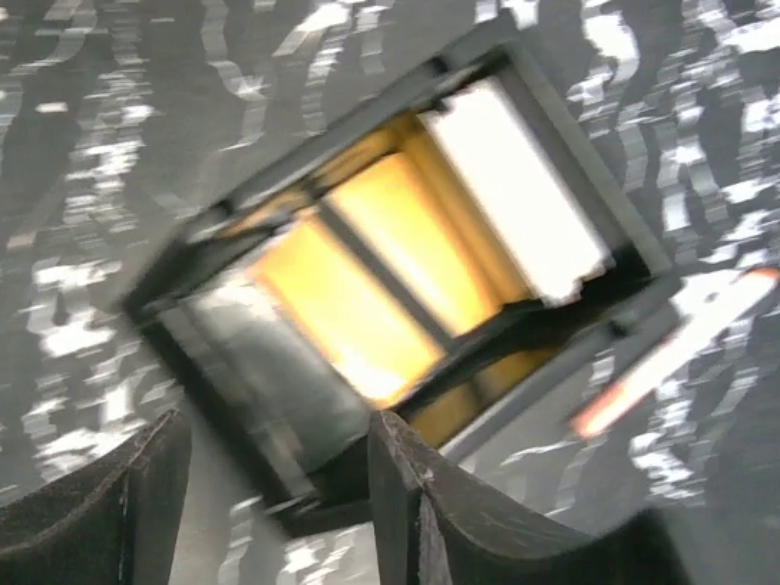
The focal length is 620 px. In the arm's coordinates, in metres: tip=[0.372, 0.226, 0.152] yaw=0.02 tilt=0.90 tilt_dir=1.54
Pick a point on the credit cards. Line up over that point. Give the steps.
Credit cards: pixel (360, 307)
Going straight down, the gripper lands at: (265, 397)
Error right in the picture ≈ 0.043 m
Error up in the picture ≈ 0.041 m
Picture right, in the arm's axes = (cos(yaw), sin(yaw)) = (cos(0.02), sin(0.02)) = (1.000, 0.020)
Picture up, in the arm's axes = (-sin(yaw), cos(yaw)) = (-0.020, 1.000)
Move = error right × picture right + error up × picture up = 0.043 × (1.000, 0.020) + 0.041 × (-0.020, 1.000) = (0.042, 0.042) m
Target = tip + move = (0.372, 0.226) + (0.042, 0.042) = (0.414, 0.268) m
Distance to move = √(0.042² + 0.042²) = 0.059 m
Lined up to begin with (within 0.02 m)? 0.059 ≥ 0.02, so no
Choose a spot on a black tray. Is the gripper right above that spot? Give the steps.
Black tray: pixel (251, 366)
Going straight down, the gripper lands at: (265, 397)
Error right in the picture ≈ -0.007 m
Error up in the picture ≈ 0.014 m
Picture right, in the arm's axes = (cos(yaw), sin(yaw)) = (cos(0.02), sin(0.02)) = (1.000, 0.020)
Picture up, in the arm's axes = (-sin(yaw), cos(yaw)) = (-0.020, 1.000)
Move = error right × picture right + error up × picture up = -0.007 × (1.000, 0.020) + 0.014 × (-0.020, 1.000) = (-0.007, 0.014) m
Target = tip + move = (0.372, 0.226) + (-0.007, 0.014) = (0.365, 0.240) m
Distance to move = √((-0.007)² + 0.014²) = 0.016 m
Lined up (within 0.02 m)? 0.016 < 0.02, so yes
